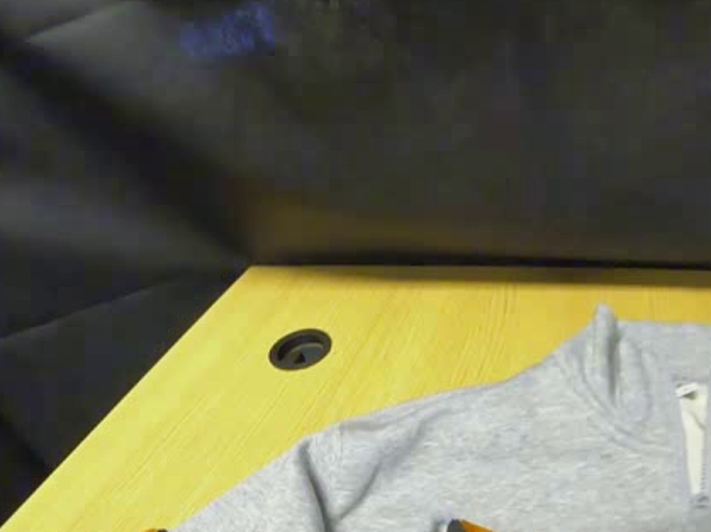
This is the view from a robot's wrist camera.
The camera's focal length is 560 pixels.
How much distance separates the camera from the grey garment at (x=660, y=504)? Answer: It's roughly 0.241 m from the lens.
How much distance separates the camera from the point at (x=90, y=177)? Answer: It's roughly 0.488 m from the lens.
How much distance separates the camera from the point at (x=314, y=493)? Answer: It's roughly 0.295 m from the lens.
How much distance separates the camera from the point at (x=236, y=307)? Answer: It's roughly 0.554 m from the lens.
